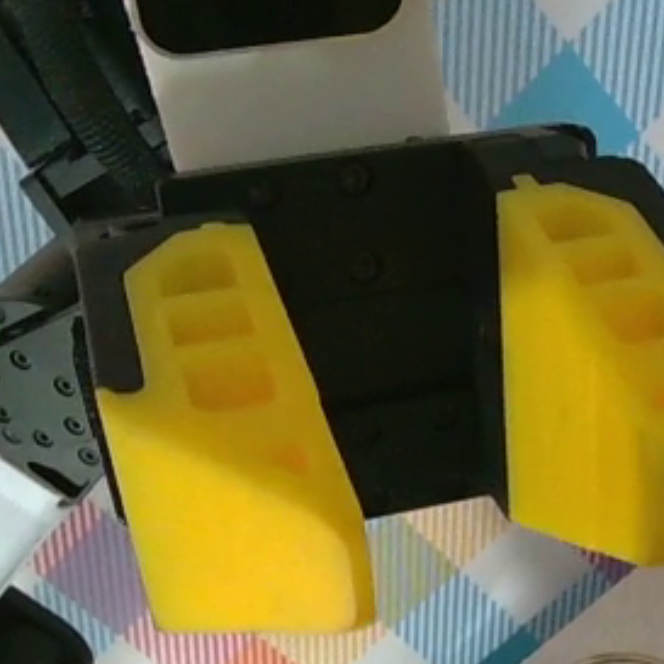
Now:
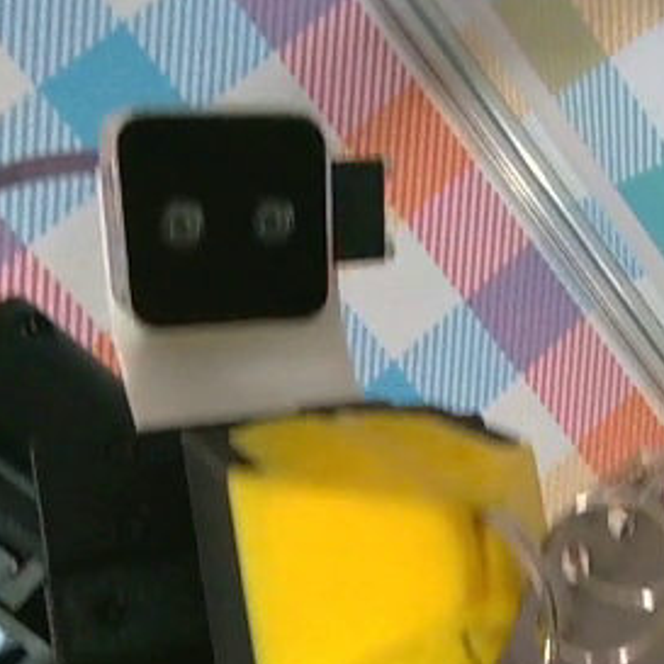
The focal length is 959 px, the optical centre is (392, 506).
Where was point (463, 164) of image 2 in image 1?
out of view
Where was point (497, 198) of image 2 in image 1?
out of view
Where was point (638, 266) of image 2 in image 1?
out of view
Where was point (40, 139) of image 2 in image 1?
out of view
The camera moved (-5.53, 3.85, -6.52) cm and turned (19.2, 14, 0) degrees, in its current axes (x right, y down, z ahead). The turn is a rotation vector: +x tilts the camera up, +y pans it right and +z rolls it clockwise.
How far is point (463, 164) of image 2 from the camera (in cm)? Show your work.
Match in image 1: out of view, so can't triangulate
Depth ≈ 85.3 cm
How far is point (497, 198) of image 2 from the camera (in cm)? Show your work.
Match in image 1: out of view, so can't triangulate
Depth ≈ 86.5 cm
